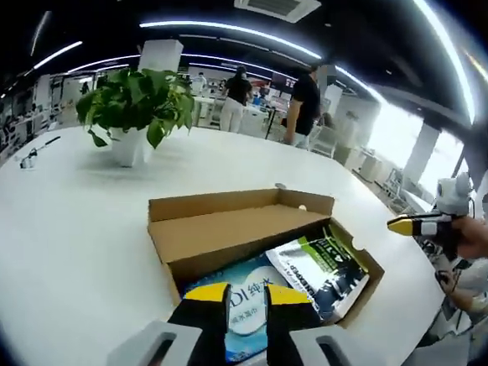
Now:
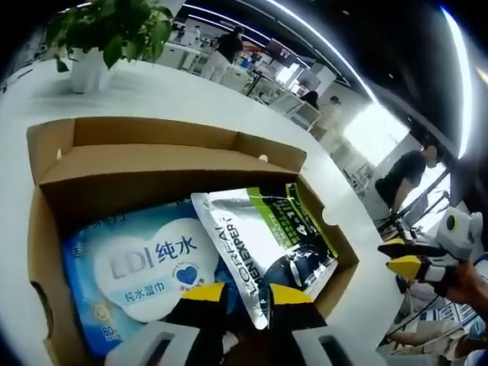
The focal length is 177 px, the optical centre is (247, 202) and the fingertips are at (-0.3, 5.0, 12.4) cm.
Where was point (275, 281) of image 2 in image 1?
[324, 295]
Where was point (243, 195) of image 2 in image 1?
[296, 244]
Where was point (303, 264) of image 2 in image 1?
[341, 281]
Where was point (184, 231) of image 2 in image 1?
[264, 274]
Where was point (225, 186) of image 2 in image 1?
[283, 241]
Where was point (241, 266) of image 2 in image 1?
[302, 289]
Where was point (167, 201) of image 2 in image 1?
[248, 258]
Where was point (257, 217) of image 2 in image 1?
[307, 257]
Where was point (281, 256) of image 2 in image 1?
[326, 279]
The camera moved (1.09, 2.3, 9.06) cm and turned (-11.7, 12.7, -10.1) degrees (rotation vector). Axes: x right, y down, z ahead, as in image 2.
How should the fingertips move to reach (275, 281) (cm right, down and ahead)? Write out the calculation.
In image 1: (324, 295)
Lens distortion: too large to triangulate
Estimated depth ≈ 13.3 cm
Right of the camera ≈ 2.2 cm
Down from the camera ≈ 6.5 cm
Offset = (right, down, depth) − fingertips = (2.2, 6.5, 13.3) − (-0.3, 5.0, 12.4) = (2.5, 1.5, 0.9) cm
Between the fingers? maybe
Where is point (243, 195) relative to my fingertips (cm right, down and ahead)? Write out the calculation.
In image 1: (296, 244)
Lens distortion: too large to triangulate
Estimated depth ≈ 17.4 cm
Right of the camera = (x − centre x) × depth / focal length = (243 − 247) × 17.4 / 177 = -0.4 cm
Down from the camera = (y − centre y) × depth / focal length = (195 − 202) × 17.4 / 177 = -0.7 cm
Offset = (right, down, depth) − fingertips = (-0.4, -0.7, 17.4) − (-0.3, 5.0, 12.4) = (-0.1, -5.7, 5.0) cm
Between the fingers? no
